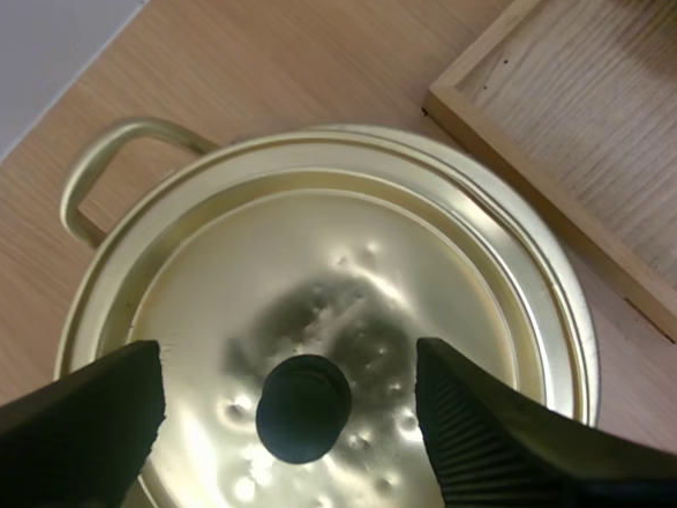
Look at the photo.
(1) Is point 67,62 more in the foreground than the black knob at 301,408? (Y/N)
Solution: N.
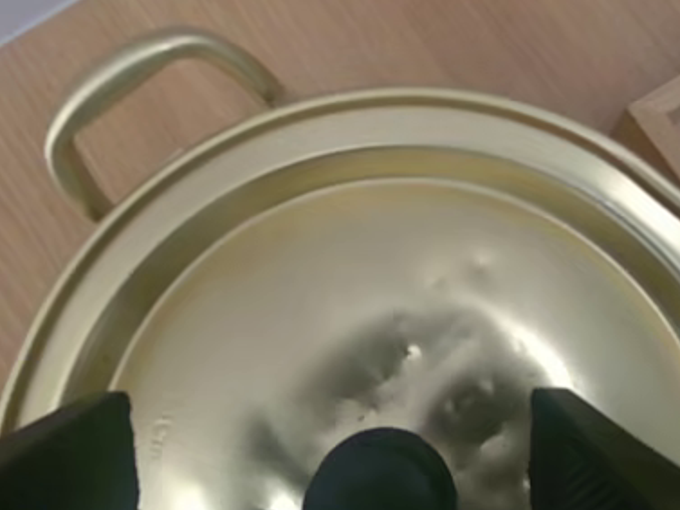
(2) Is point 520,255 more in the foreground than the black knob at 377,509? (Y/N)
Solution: N.
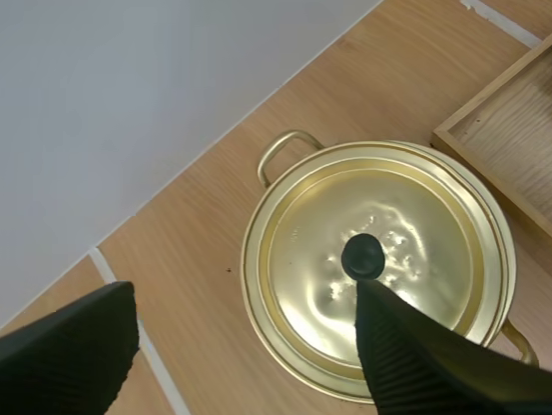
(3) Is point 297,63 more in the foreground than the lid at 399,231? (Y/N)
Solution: N.
